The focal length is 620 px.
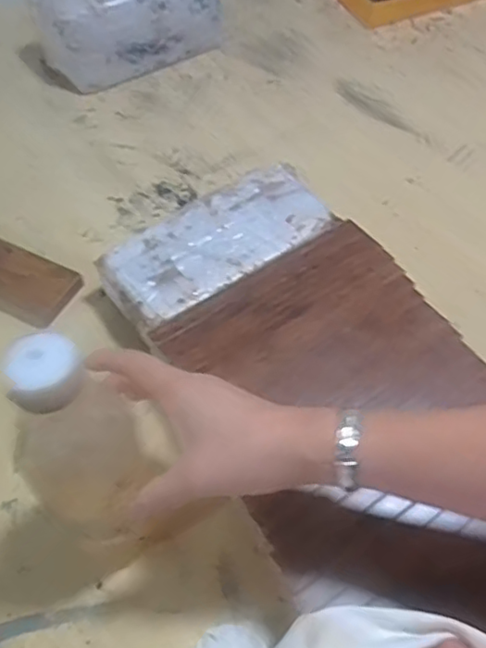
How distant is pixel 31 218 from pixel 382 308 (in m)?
0.39

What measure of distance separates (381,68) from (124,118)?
0.34 m

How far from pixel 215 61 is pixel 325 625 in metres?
0.72

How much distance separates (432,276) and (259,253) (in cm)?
17.9

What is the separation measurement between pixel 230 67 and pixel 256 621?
0.68m

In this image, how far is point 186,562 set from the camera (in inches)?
18.01

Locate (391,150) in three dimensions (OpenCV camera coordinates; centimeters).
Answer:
(16.9, -19.8, 71.7)

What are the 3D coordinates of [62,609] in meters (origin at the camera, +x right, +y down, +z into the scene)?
(-0.129, 0.205, 0.442)

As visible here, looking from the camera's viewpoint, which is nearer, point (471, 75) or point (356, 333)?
point (356, 333)

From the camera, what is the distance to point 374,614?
351 millimetres

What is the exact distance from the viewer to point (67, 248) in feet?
2.13

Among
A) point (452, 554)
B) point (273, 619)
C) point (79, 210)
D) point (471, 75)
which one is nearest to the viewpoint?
point (452, 554)

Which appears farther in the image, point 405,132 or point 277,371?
point 405,132

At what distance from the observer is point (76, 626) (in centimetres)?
43.5

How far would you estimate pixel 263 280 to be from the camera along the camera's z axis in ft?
1.76

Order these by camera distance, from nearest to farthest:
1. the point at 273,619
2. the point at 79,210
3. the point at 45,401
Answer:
the point at 45,401, the point at 273,619, the point at 79,210

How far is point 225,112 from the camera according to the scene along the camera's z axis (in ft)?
2.54

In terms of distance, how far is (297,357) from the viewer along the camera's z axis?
0.48m

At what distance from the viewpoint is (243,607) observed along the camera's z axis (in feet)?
1.43

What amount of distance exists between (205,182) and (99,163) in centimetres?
12.5

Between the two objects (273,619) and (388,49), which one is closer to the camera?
(273,619)

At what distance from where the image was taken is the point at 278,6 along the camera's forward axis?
0.92 m

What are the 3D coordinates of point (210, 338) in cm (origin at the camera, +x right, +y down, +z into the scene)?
(-2.6, 1.1, 49.5)
